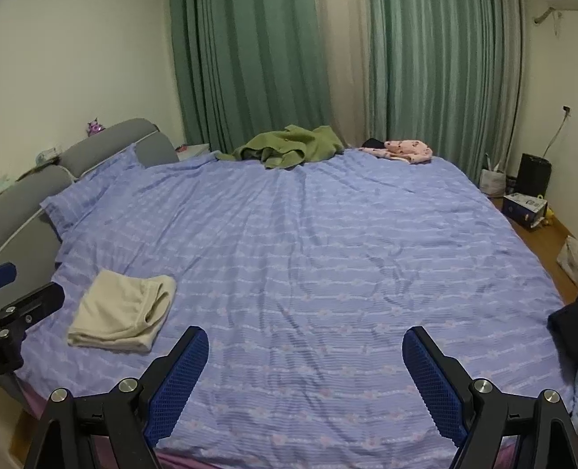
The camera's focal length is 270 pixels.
Of the spot at pixel <429, 241> and the green garment located at <288, 147>, nearest the camera position is the spot at pixel <429, 241>.
From the lens, the pink garment located at <404, 150> is about 1.49 m away.
From the camera's viewpoint, the closer of the bedspread located at <346, 256> and the folded pants located at <123, 314> is the folded pants.
The green garment located at <288, 147> and the bedspread located at <346, 256> are 0.92 m apart.
Between the spot at pixel <179, 445> and the spot at pixel <325, 111>, the lens is nearest to the spot at pixel <179, 445>.
As far as I can tell, the spot at pixel <458, 159> is 2.22 m from the camera.
